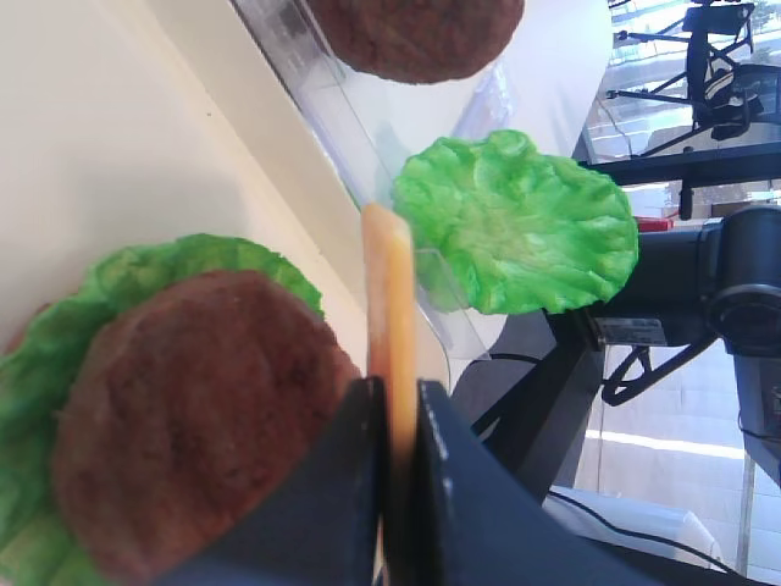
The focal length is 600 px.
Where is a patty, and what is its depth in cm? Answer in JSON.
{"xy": [204, 391], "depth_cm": 15.3}
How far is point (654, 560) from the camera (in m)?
0.451
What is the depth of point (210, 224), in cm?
20.4
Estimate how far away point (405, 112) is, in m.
0.300
